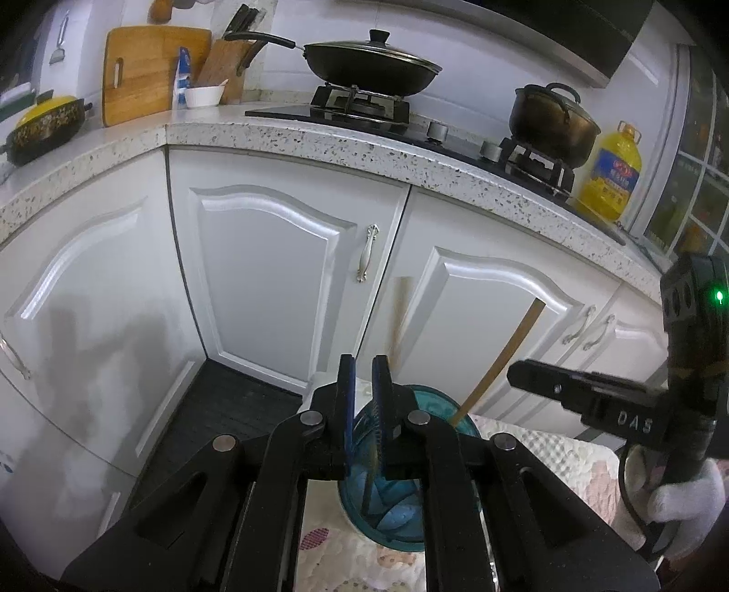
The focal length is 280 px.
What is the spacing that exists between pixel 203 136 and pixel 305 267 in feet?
0.950

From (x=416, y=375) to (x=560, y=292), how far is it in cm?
36.0

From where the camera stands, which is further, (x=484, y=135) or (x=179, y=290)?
(x=484, y=135)

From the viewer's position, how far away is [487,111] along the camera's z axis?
678mm

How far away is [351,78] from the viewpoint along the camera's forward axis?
443 mm

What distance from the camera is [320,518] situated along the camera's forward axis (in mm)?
217

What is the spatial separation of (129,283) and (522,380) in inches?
23.63

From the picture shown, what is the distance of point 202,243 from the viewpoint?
505 mm

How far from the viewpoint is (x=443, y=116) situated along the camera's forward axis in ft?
2.378

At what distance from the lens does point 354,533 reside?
209mm

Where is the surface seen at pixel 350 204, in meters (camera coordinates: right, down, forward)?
(-0.015, -0.137, 0.396)

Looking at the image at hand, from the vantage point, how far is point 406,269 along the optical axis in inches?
17.76

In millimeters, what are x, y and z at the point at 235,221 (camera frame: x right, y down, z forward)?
(-223, -137, 455)

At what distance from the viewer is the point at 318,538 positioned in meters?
0.199

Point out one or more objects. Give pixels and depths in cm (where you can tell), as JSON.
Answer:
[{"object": "wok", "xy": [369, 64], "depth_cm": 40.4}, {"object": "teal glass cup", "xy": [401, 497]}, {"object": "pot", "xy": [551, 119], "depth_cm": 38.9}, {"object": "cutting board", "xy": [146, 73]}, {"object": "oil bottle", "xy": [611, 173]}, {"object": "wooden utensil handle", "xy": [499, 360], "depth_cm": 17.7}]

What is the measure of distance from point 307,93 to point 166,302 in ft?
2.530

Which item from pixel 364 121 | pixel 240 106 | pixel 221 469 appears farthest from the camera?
pixel 240 106

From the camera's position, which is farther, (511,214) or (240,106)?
(240,106)
